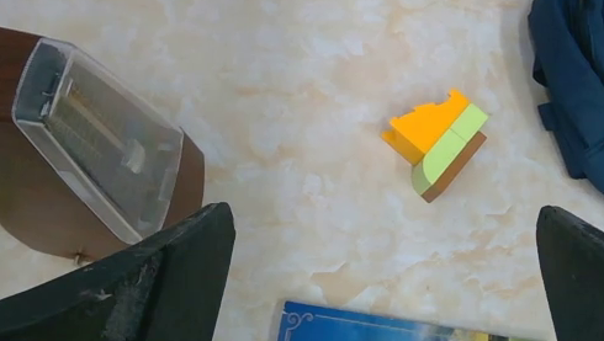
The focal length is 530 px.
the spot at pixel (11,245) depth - 391 millimetres
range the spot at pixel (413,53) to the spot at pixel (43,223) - 312 millimetres
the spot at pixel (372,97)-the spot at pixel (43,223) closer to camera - the spot at pixel (43,223)
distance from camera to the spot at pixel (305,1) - 471 millimetres
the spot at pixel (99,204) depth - 284 millimetres
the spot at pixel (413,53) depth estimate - 465 millimetres
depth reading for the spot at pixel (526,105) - 460 millimetres
